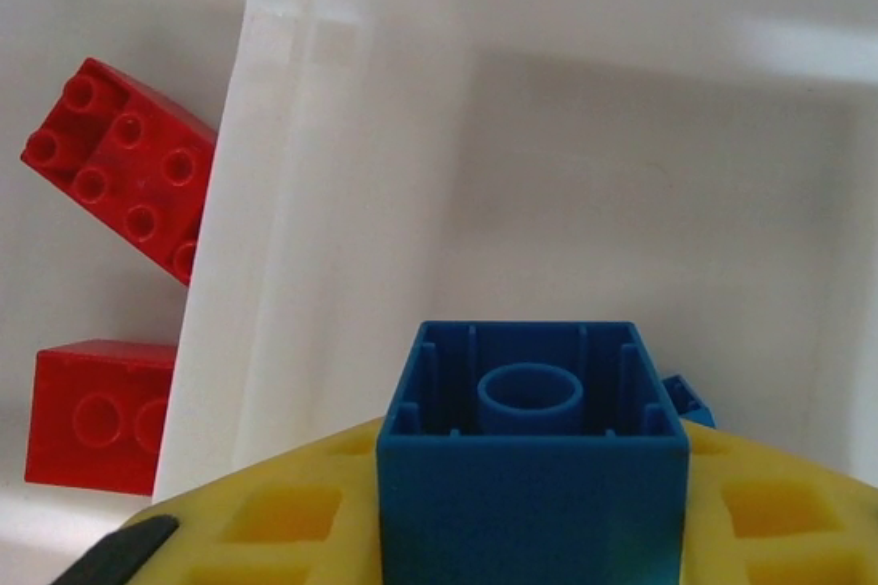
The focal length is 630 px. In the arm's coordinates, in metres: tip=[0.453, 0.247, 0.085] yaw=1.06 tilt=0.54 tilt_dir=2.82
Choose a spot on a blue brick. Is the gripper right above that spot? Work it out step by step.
Blue brick: pixel (532, 438)
Going straight down, the gripper lands at: (517, 450)
Offset right in the image ~ 0.005 m
Offset up in the image ~ 0.010 m
Image right, in the arm's axes = (cos(yaw), sin(yaw)) = (cos(1.06), sin(1.06)) = (0.489, 0.872)
Image up, in the arm's axes = (-sin(yaw), cos(yaw)) = (-0.872, 0.489)
Move = offset right * image right + offset up * image up = 0.005 * (0.489, 0.872) + 0.010 * (-0.872, 0.489) = (-0.006, 0.009) m
Target = tip + move = (0.453, 0.247) + (-0.006, 0.009) = (0.447, 0.256) m
Length of the move = sqrt((-0.006)**2 + 0.009**2) = 0.011 m
Lined up (within 0.02 m)? 0.011 < 0.02, so yes
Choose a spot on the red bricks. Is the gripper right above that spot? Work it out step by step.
Red bricks: pixel (120, 165)
Going straight down, the gripper lands at: (517, 450)
Offset right in the image ~ -0.102 m
Offset up in the image ~ 0.051 m
Image right, in the arm's axes = (cos(yaw), sin(yaw)) = (cos(1.06), sin(1.06)) = (0.489, 0.872)
Image up, in the arm's axes = (-sin(yaw), cos(yaw)) = (-0.872, 0.489)
Move = offset right * image right + offset up * image up = -0.102 * (0.489, 0.872) + 0.051 * (-0.872, 0.489) = (-0.094, -0.064) m
Target = tip + move = (0.453, 0.247) + (-0.094, -0.064) = (0.359, 0.183) m
Length of the move = sqrt((-0.094)**2 + (-0.064)**2) = 0.114 m
Lined up (within 0.02 m)? 0.114 >= 0.02, so no
